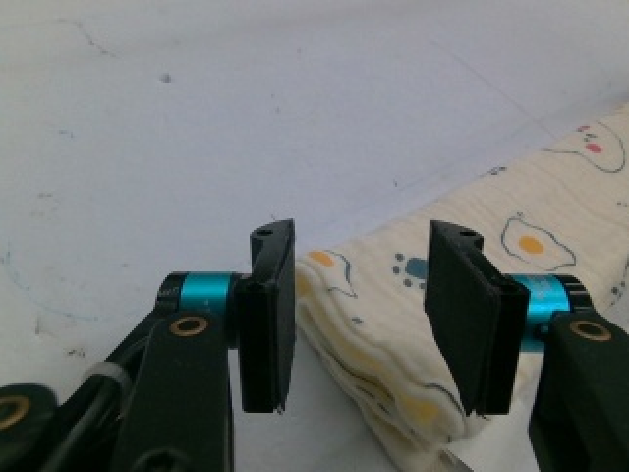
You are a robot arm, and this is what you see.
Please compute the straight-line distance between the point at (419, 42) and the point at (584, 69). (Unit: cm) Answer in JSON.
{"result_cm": 14.8}
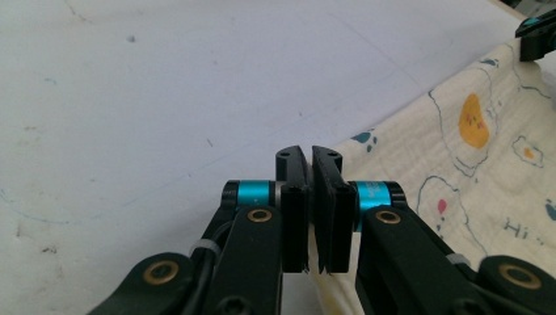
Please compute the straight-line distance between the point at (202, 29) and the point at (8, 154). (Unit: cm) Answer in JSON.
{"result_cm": 15.0}
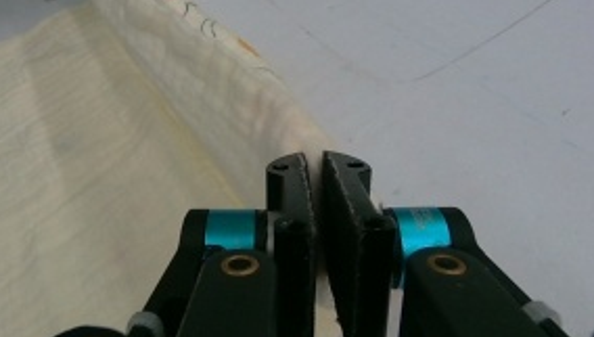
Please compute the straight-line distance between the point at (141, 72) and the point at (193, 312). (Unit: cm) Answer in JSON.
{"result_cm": 23.1}
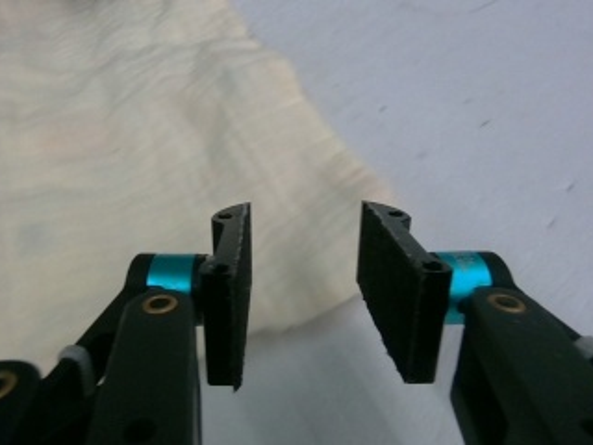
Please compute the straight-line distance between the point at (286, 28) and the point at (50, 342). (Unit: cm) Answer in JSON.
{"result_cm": 19.9}
